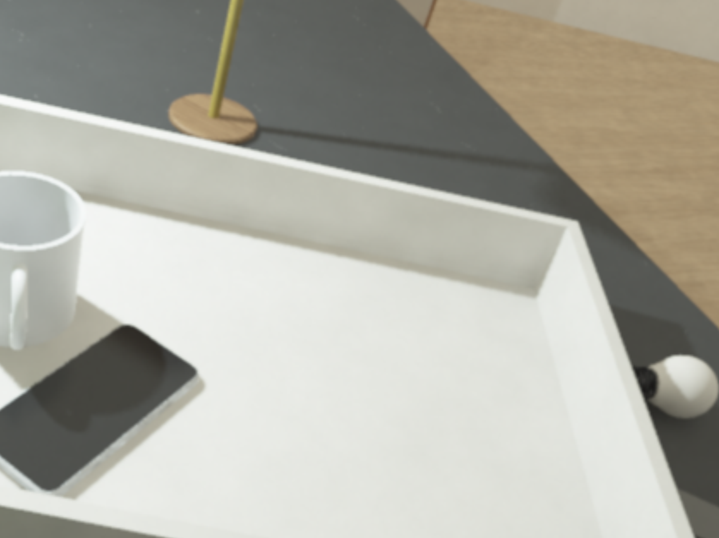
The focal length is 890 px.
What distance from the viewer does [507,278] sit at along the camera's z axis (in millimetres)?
845

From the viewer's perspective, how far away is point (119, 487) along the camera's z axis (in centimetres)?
54.7

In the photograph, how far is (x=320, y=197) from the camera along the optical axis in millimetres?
786

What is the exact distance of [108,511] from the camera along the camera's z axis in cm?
44.9

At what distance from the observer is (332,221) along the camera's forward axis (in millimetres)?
802

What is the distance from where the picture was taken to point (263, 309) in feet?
2.367

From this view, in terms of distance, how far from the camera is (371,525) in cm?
58.5

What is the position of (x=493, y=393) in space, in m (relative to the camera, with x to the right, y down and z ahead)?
(0.103, 0.098, 0.722)

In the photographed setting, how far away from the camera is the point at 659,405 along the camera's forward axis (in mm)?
750

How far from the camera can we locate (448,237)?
0.815 metres

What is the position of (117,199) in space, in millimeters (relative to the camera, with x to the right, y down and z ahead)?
(-216, -63, 781)

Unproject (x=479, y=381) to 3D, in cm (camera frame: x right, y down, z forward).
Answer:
(9.4, 8.9, 72.9)

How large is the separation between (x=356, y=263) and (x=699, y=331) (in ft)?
1.077
